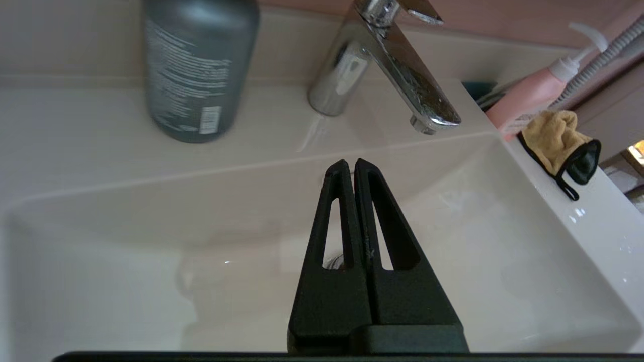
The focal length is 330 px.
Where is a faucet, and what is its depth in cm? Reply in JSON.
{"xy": [370, 38], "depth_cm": 29.4}
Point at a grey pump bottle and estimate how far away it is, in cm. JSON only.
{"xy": [199, 30], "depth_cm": 22.1}
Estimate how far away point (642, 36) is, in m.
0.51
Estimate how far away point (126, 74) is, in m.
0.32
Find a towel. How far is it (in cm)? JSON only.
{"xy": [562, 149], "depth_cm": 61.1}
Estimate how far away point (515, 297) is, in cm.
44.2
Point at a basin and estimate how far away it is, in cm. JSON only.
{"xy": [153, 265], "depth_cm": 33.1}
